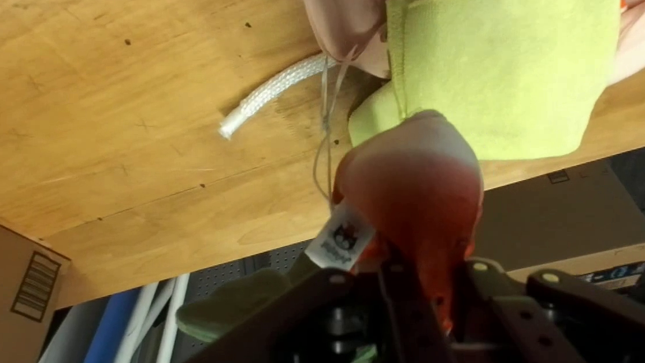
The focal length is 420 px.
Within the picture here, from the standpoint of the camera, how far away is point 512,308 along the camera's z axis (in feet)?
0.321

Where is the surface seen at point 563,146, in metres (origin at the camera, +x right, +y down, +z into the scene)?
(0.189, -0.028, 0.328)

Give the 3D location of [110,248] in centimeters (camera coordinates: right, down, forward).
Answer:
(-26.6, 8.4, 54.0)

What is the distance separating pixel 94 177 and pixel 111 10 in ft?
0.633

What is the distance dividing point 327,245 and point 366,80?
248 millimetres

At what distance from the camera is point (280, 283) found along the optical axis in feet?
0.566

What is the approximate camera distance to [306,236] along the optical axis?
55.1 cm

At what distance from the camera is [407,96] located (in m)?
0.304

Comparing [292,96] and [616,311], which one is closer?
[616,311]

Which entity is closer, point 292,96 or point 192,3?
point 192,3

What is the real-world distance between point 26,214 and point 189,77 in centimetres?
27.3

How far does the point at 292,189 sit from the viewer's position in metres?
0.478

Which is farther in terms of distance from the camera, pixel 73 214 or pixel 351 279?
pixel 73 214

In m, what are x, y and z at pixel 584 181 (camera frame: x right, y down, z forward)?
(0.632, -0.001, 1.000)

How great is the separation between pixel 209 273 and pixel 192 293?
83mm

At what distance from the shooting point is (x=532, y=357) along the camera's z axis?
0.081 meters

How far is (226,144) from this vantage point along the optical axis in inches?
16.53

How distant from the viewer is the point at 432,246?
13.6 centimetres

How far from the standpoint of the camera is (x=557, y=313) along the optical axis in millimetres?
112

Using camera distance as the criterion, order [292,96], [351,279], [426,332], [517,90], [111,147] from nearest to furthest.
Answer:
[426,332], [351,279], [517,90], [292,96], [111,147]

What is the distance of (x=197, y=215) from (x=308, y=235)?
0.460 ft

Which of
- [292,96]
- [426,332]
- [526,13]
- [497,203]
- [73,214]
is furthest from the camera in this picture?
[497,203]

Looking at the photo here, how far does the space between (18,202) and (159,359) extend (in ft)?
2.617
